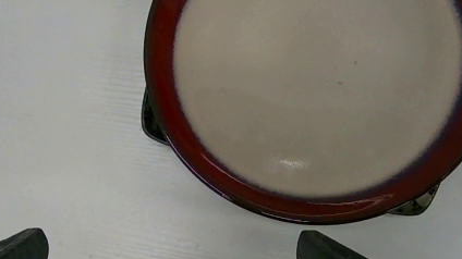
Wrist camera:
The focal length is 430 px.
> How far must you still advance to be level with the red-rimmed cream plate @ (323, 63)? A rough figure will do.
That'd be 14 centimetres.
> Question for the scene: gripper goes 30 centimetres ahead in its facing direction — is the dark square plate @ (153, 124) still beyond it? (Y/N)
N.
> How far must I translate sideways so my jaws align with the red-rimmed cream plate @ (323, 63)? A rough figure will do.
Close to 9 centimetres right.
